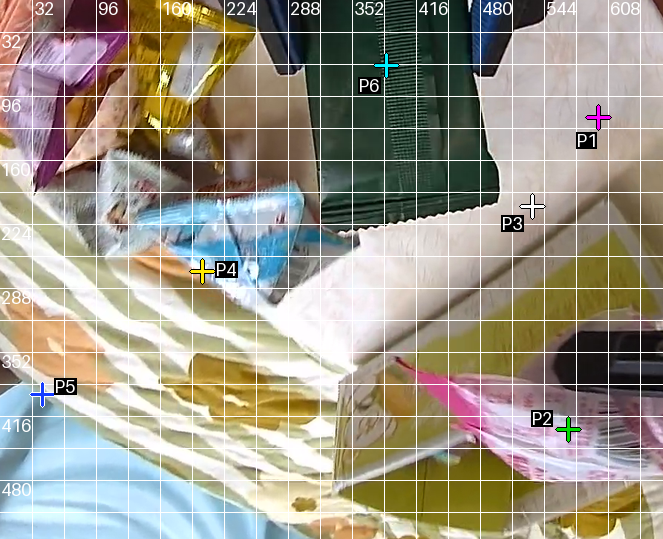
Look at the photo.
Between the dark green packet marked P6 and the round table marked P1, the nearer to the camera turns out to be the dark green packet.
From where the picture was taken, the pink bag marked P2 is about 0.112 meters away.
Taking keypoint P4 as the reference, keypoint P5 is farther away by 0.669 meters.
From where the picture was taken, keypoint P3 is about 0.297 meters away.
